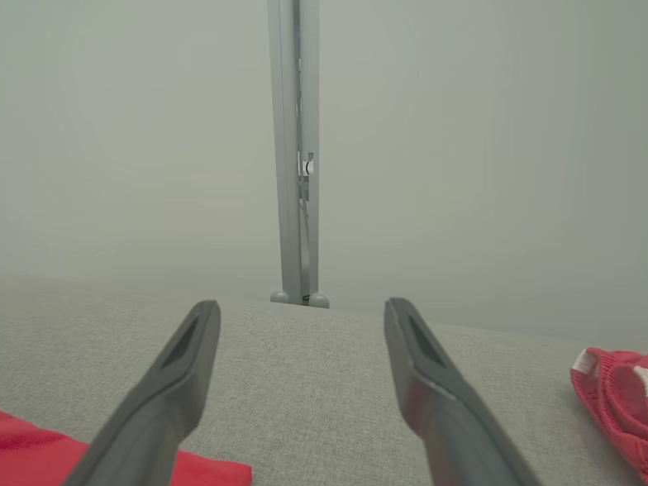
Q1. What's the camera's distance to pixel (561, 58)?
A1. 21.8 in

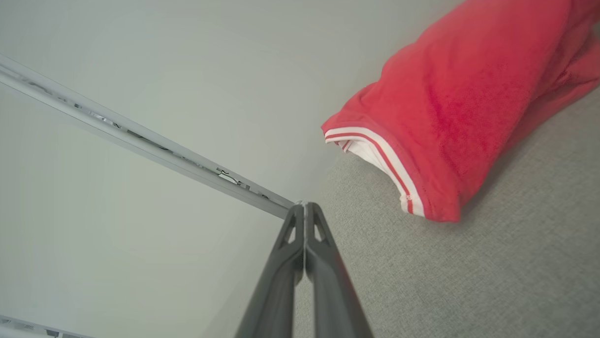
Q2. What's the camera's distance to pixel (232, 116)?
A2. 24.6 in

